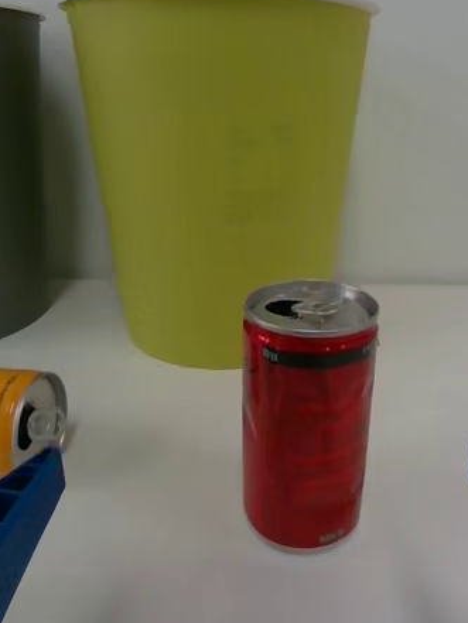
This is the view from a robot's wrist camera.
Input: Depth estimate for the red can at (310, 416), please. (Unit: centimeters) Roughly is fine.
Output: roughly 20 centimeters
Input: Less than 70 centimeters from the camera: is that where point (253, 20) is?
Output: yes
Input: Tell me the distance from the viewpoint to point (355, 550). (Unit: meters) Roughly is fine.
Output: roughly 0.24 meters
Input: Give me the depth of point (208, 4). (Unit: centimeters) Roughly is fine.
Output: roughly 28 centimeters
